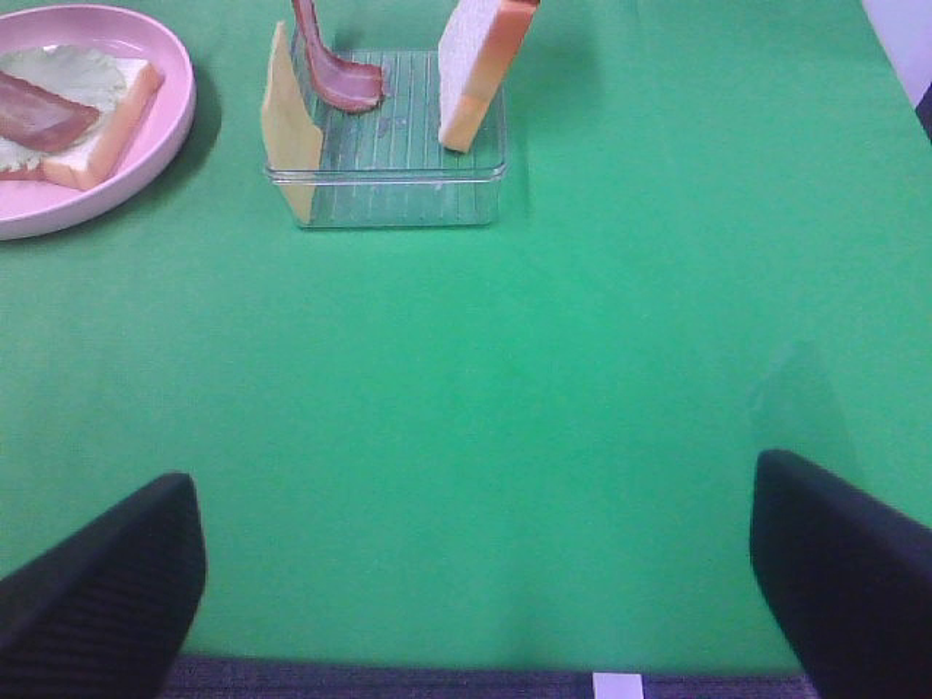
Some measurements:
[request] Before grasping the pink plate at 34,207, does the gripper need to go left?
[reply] yep
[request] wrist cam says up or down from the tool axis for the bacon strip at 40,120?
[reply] up
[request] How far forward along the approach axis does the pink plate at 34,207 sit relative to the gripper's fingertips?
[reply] approximately 13.4in
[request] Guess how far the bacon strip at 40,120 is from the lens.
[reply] approximately 17.7in
